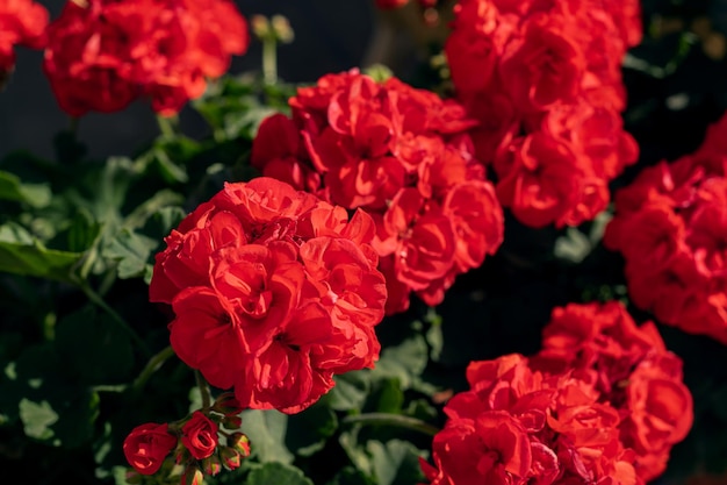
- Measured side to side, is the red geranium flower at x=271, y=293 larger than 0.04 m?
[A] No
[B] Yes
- B
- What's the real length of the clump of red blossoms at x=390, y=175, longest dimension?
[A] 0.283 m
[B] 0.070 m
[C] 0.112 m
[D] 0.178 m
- C
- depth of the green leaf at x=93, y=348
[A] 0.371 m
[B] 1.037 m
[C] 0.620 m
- C
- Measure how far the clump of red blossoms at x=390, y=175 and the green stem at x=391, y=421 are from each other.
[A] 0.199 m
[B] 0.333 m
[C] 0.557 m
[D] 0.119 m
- D
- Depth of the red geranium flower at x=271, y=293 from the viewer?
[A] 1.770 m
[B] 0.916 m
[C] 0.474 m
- C
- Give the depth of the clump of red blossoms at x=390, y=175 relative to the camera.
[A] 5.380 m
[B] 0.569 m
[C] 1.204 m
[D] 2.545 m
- B
